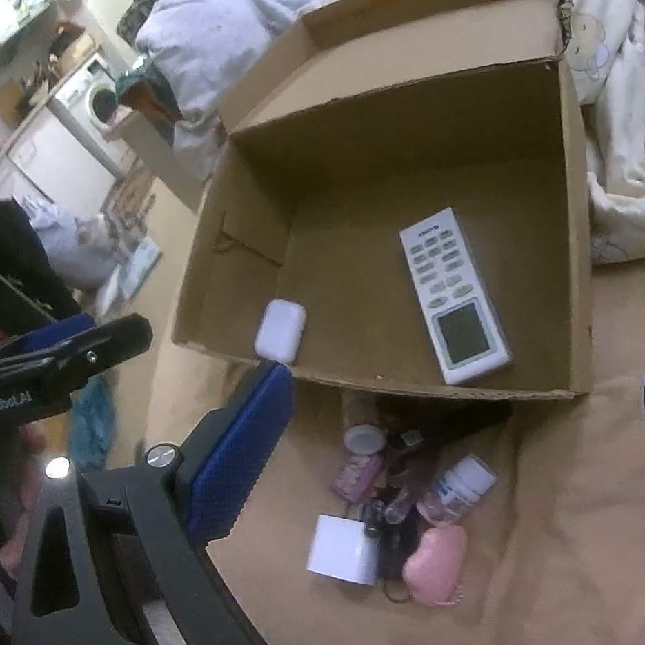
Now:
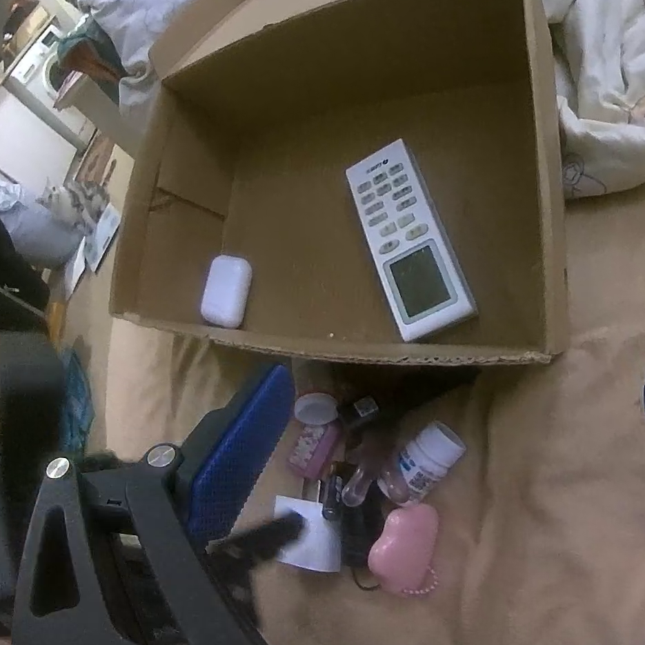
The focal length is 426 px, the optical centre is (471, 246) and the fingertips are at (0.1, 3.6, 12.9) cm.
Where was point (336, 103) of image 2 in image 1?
[390, 170]
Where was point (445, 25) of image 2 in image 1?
[491, 110]
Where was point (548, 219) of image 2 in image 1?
[576, 281]
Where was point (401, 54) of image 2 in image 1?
[452, 131]
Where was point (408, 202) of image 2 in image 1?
[456, 264]
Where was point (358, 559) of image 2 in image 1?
[392, 572]
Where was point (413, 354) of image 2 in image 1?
[455, 392]
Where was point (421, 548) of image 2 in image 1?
[451, 564]
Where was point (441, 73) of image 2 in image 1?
[486, 149]
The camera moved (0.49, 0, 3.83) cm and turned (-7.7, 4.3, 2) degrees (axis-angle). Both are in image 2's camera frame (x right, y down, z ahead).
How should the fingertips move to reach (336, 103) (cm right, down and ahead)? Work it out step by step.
Match in image 1: (390, 170)
Lens distortion: too large to triangulate
Estimated depth ≈ 30.6 cm
Right of the camera ≈ -10.6 cm
Down from the camera ≈ -11.1 cm
Offset = (right, down, depth) - fingertips = (-10.6, -11.1, 30.6) - (0.1, 3.6, 12.9) = (-10.7, -14.7, 17.7) cm
If I closed now, would that point be between the fingertips? no
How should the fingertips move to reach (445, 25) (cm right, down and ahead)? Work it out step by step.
Match in image 1: (491, 110)
Lens distortion: too large to triangulate
Estimated depth ≈ 22.2 cm
Right of the camera ≈ -1.5 cm
Down from the camera ≈ -12.8 cm
Offset = (right, down, depth) - fingertips = (-1.5, -12.8, 22.2) - (0.1, 3.6, 12.9) = (-1.6, -16.4, 9.3) cm
If I closed now, would that point be between the fingertips? no
